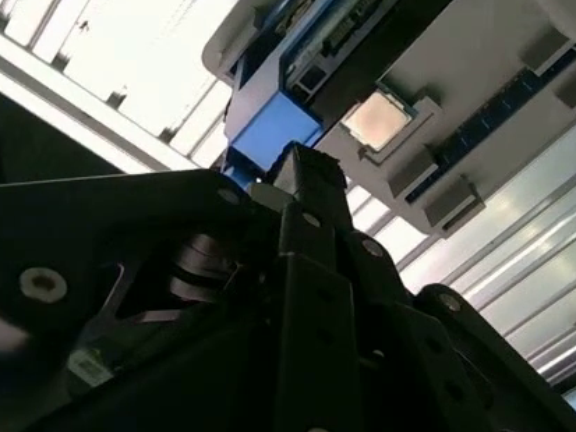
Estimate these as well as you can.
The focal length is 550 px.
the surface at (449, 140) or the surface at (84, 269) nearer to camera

The surface at (84, 269).

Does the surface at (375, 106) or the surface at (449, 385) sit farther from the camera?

The surface at (375, 106).

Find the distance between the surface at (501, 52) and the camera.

331mm.

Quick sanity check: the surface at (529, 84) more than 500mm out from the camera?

No.

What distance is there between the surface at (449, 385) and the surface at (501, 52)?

290mm.

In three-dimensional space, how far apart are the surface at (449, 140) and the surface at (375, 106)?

58mm.

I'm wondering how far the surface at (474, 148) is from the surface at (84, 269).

297mm.

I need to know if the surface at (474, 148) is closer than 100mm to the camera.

No.

